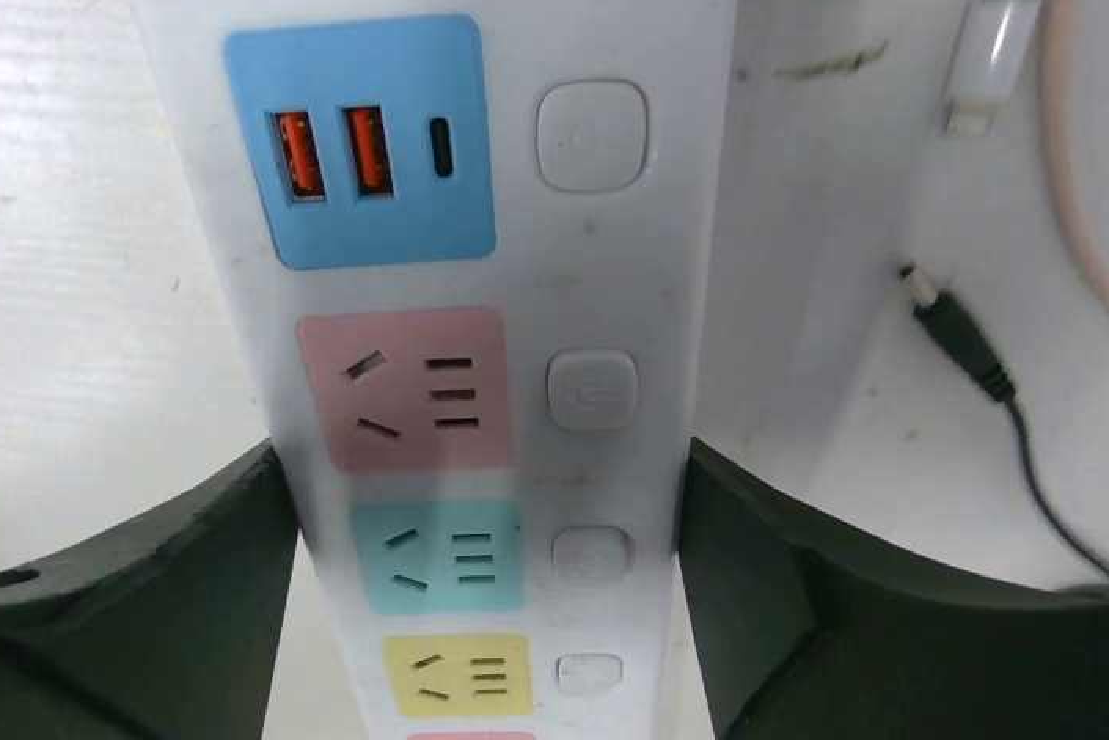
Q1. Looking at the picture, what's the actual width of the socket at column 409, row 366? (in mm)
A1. 33 mm

